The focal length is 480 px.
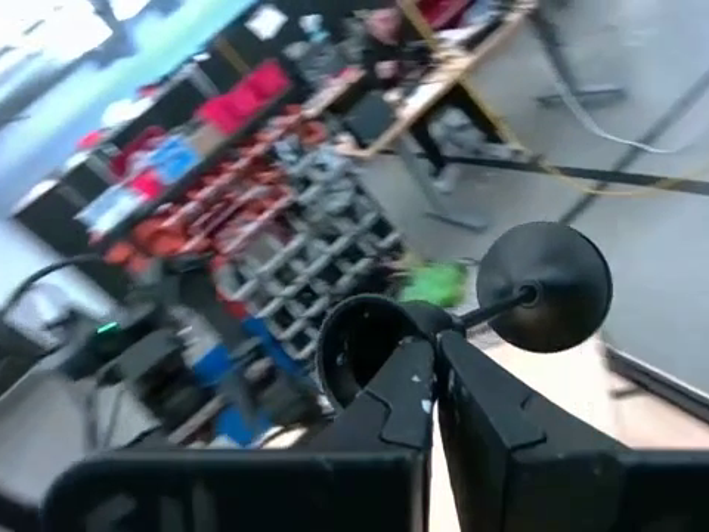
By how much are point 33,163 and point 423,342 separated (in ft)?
16.494

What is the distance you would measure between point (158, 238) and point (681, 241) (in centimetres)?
230.9

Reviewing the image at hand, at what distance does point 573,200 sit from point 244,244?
5.512 ft

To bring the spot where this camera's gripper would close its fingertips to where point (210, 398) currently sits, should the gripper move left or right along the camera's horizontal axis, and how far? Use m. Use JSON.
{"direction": "left", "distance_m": 0.155}

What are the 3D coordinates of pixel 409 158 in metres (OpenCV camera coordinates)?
(0.368, -0.700, 3.115)

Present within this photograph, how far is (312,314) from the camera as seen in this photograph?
251.0cm

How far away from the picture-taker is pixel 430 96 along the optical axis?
94.86 inches

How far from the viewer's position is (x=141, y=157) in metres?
2.280

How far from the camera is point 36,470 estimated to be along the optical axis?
3.956m

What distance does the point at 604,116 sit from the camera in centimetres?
270.5

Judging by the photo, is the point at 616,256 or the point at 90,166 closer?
the point at 616,256

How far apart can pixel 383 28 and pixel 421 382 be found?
304.3cm

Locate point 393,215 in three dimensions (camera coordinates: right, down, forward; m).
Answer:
(0.290, -0.368, 3.458)

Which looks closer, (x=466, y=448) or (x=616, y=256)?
(x=466, y=448)

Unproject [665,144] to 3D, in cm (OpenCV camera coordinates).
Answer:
(148.9, -58.3, 218.4)

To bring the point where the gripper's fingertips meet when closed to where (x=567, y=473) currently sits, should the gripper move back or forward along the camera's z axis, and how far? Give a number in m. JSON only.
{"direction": "back", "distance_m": 0.067}

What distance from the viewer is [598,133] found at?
263.0cm

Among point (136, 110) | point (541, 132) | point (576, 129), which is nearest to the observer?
point (136, 110)

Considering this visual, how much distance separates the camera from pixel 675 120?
88.62 inches

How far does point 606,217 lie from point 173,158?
199.2cm

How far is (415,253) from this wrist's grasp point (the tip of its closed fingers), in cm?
262.2

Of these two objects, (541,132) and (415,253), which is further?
(541,132)

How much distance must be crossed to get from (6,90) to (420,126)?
3.429 meters

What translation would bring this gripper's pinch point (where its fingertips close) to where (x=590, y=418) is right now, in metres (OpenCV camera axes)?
(0.192, 0.116, 0.300)

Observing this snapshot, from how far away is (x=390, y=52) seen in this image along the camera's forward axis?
2.813 metres

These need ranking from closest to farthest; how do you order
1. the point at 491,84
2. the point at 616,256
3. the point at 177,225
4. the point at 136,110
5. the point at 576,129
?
the point at 616,256 → the point at 177,225 → the point at 136,110 → the point at 576,129 → the point at 491,84

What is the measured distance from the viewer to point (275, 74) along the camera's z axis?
7.449ft
